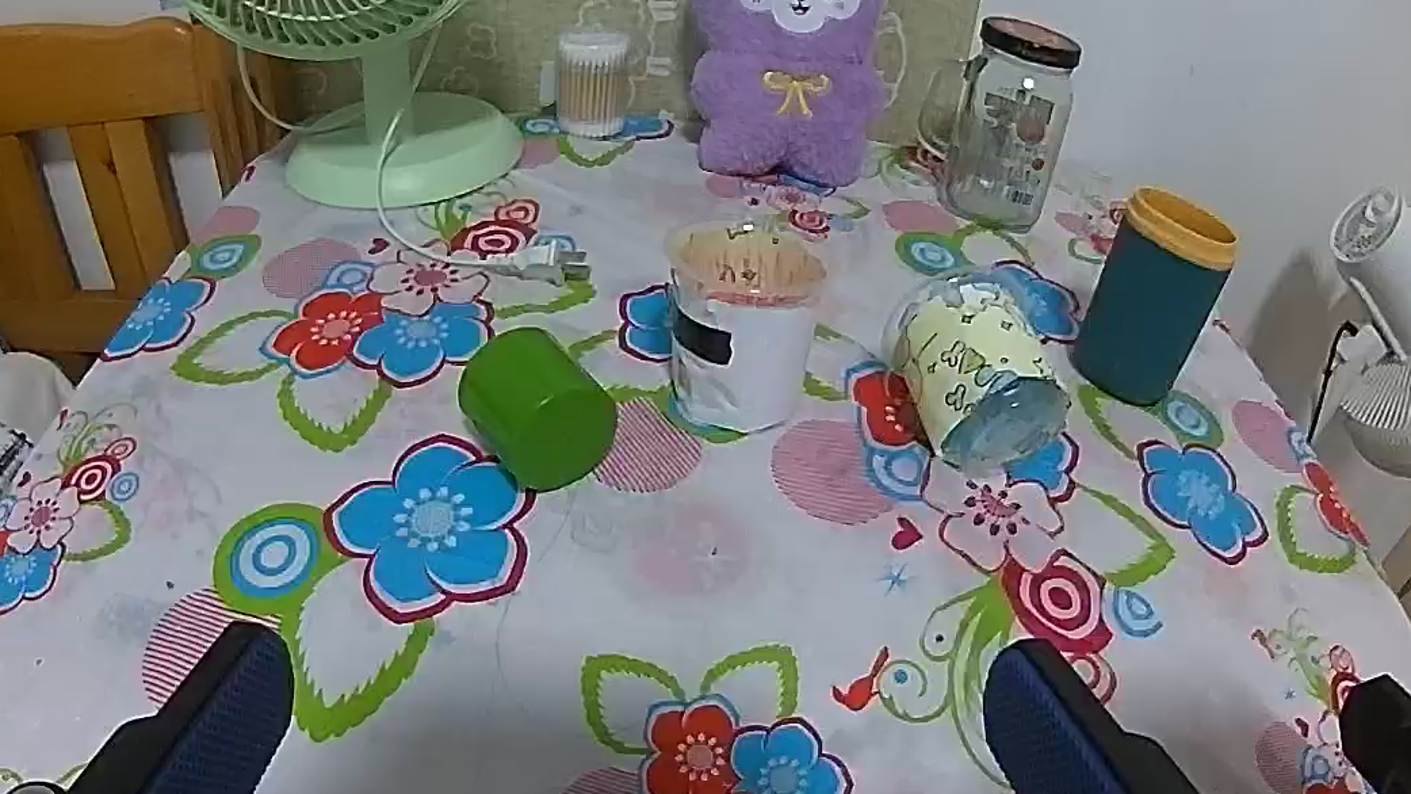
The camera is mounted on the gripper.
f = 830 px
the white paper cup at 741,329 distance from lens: 0.342 m
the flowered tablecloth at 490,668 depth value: 0.276 m
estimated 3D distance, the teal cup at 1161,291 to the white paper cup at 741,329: 0.228 m
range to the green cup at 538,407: 0.312 m
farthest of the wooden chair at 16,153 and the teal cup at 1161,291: the wooden chair
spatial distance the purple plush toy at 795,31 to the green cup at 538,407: 0.353 m
